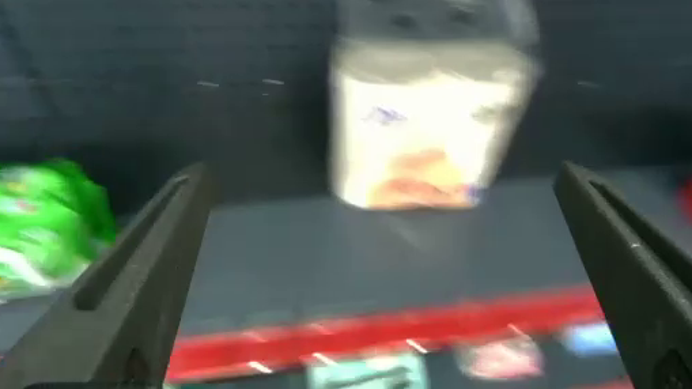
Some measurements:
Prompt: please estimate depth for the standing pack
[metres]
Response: 0.374

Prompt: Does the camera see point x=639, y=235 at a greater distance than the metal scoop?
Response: no metal scoop in this image

